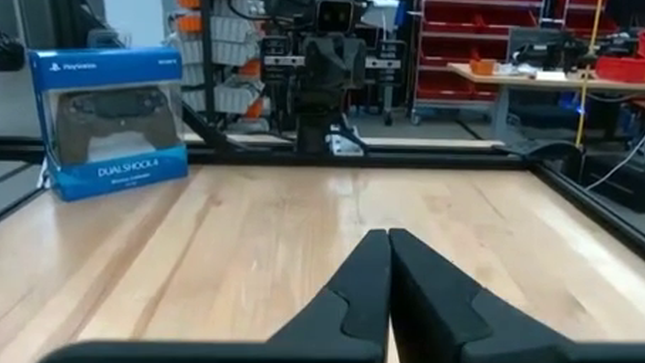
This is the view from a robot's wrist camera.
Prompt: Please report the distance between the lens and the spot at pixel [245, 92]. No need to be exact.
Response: 2816 mm

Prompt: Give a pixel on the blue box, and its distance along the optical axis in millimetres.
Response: [110, 121], 601 mm

